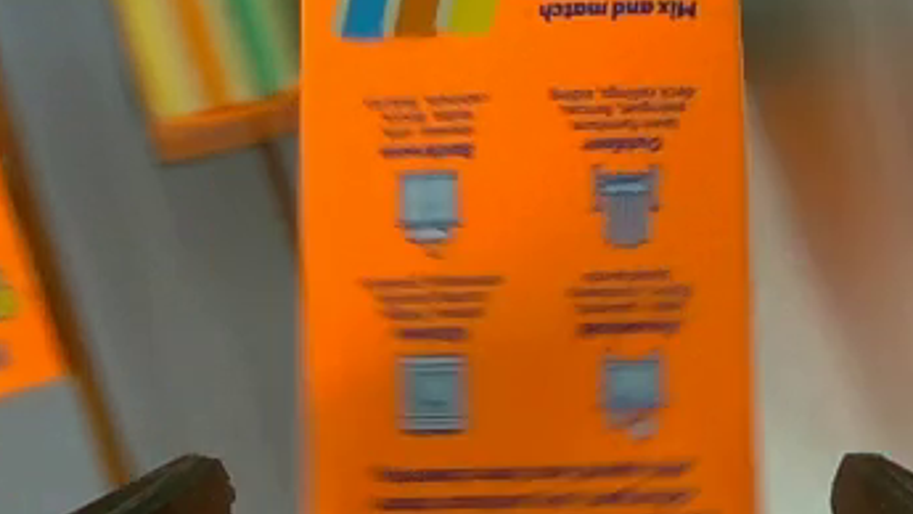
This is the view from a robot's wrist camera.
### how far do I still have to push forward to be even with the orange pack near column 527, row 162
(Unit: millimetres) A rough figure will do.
Around 28 millimetres.

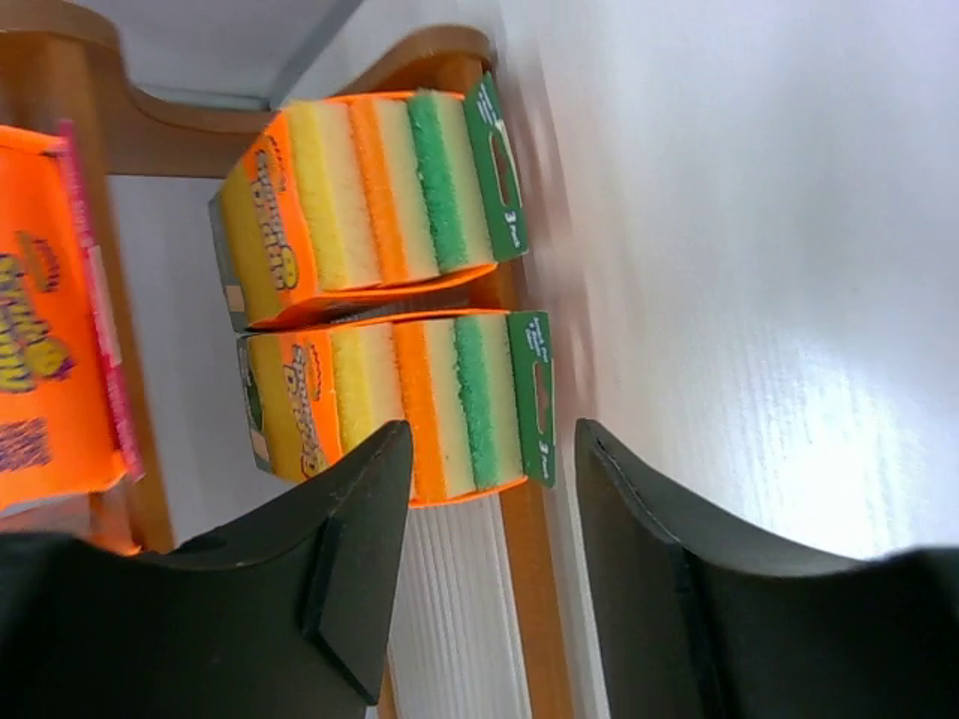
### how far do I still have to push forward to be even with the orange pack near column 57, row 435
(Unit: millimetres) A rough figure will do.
Around 8 millimetres.

